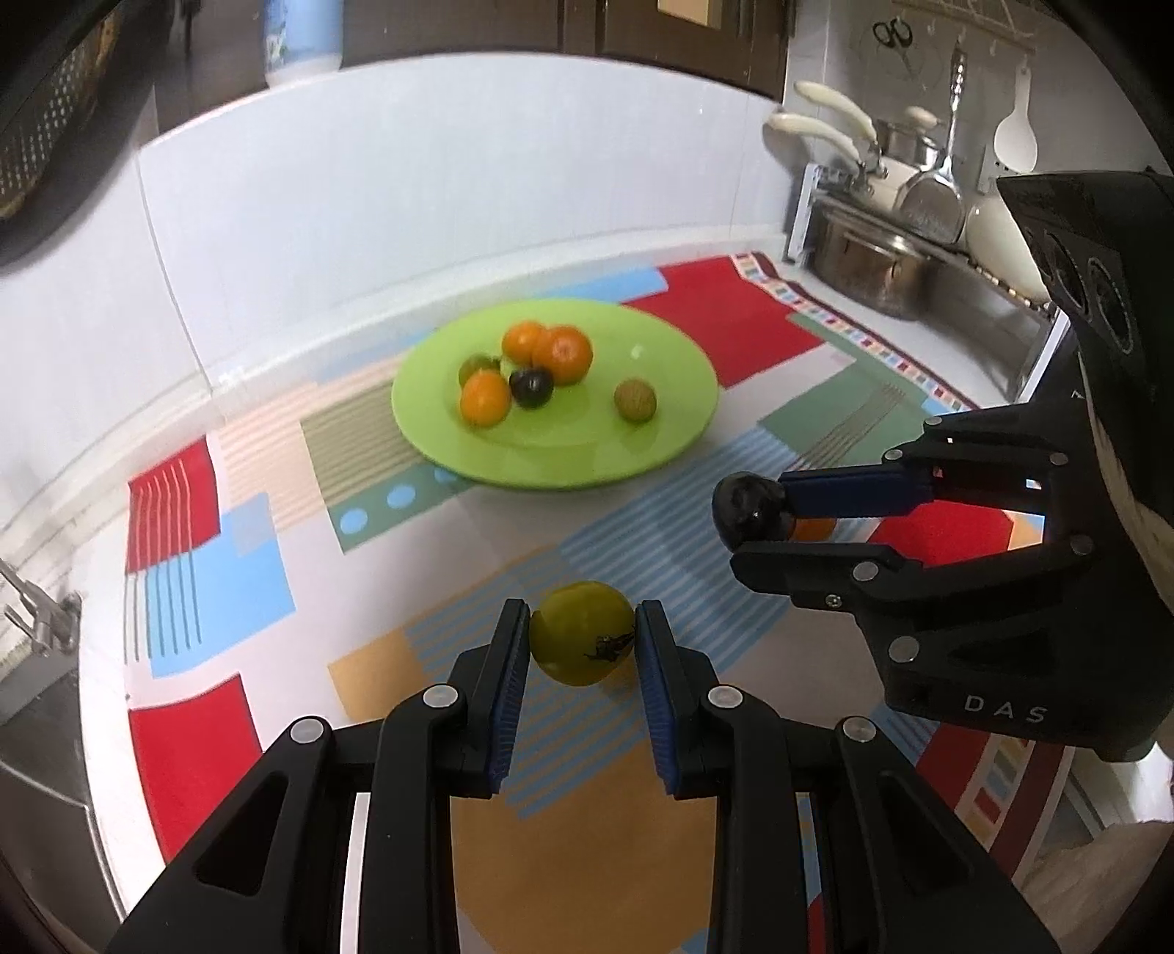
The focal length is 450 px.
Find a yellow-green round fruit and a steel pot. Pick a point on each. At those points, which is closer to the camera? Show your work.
Yellow-green round fruit: pixel (580, 639), depth ≈ 10.7 cm
Steel pot: pixel (874, 272), depth ≈ 43.7 cm
Compare the depths: 10.7 < 43.7
Closer: yellow-green round fruit
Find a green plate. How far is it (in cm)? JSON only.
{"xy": [661, 448], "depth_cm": 24.6}
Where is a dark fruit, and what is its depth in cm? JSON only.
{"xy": [749, 507], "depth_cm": 13.7}
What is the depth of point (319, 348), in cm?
28.5
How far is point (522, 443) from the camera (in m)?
0.262
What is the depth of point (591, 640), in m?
0.108
